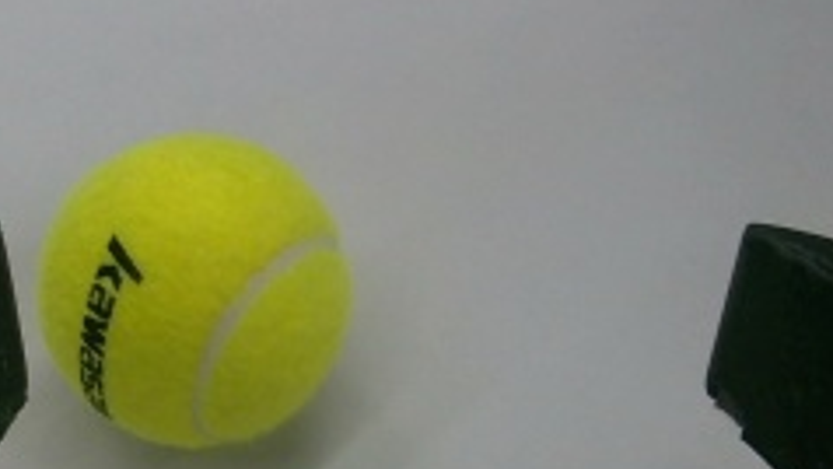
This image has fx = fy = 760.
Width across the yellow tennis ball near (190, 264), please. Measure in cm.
6.0 cm
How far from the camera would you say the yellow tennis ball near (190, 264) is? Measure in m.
0.134 m
